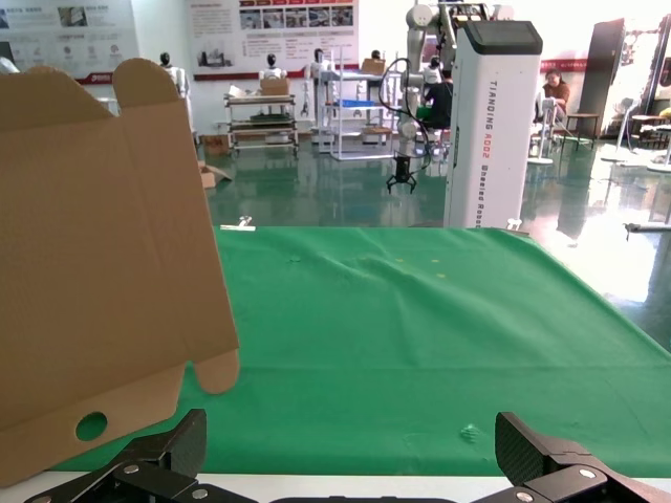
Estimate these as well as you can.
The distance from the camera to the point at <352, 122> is 4.86 meters.
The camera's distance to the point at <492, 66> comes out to 1.78 meters.
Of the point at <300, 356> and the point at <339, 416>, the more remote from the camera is the point at <300, 356>.
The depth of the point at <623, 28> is 4.60 meters.
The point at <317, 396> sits 0.40 meters from the camera.
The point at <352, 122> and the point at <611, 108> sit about 3.12 meters from each other.
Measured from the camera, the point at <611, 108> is 4.88 meters away.
